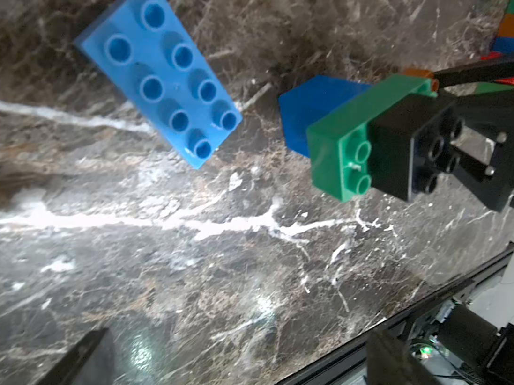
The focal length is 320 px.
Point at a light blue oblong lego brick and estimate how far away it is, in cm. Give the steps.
Location: (136, 41)
Endpoints: (134, 105), (196, 46)
Apparent span = √((196 − 134)² + (105 − 46)²) = 86 px
Actual span ≈ 3.0 cm
Distance = focal length × actual span ÷ apparent span = 320 × 3.0 ÷ 86 = 11.2 cm
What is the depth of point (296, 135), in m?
0.178
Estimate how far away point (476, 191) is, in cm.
18.9
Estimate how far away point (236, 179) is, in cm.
18.0
